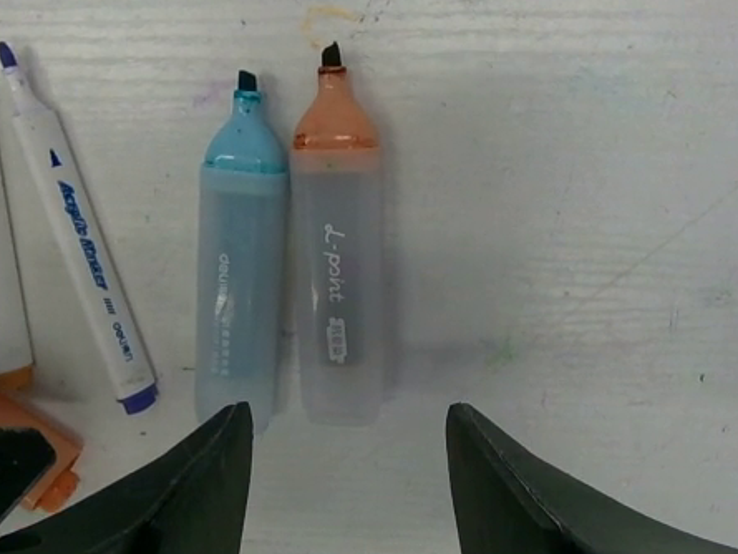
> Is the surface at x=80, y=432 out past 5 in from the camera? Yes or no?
yes
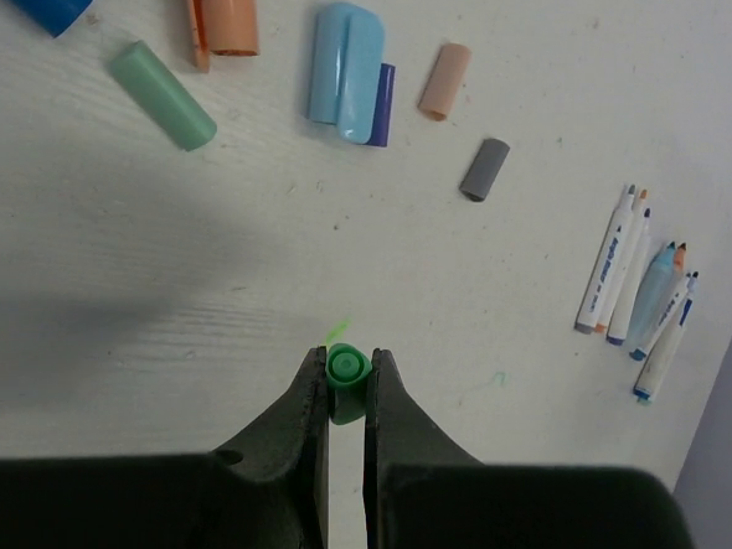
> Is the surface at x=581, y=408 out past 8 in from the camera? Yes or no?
yes
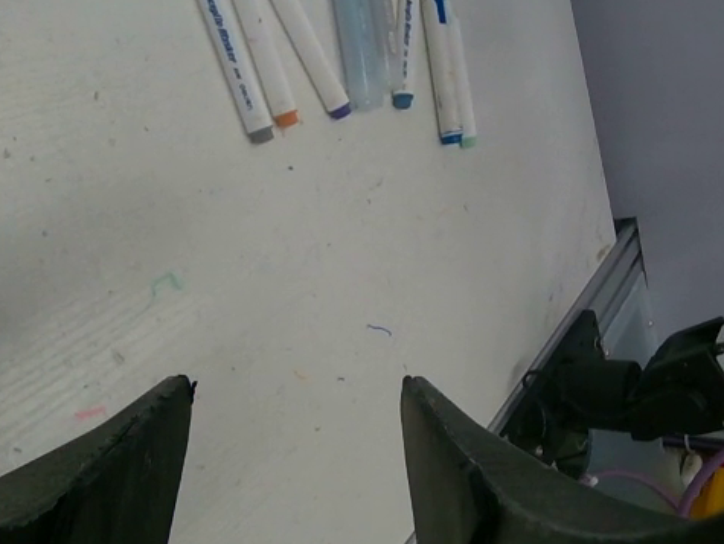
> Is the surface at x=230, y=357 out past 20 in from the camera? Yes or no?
no
